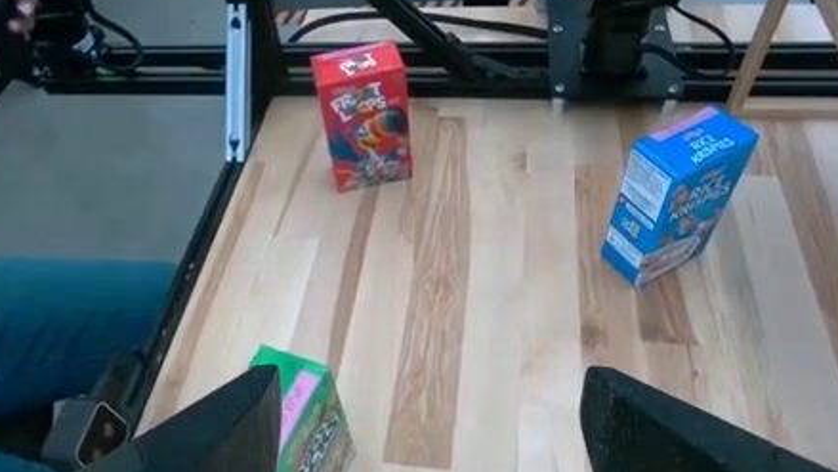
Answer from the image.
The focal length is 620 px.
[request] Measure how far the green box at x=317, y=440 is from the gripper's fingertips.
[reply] 25.8 cm
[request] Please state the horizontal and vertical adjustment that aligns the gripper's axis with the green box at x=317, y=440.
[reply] 4.4 cm to the left; 14.9 cm down
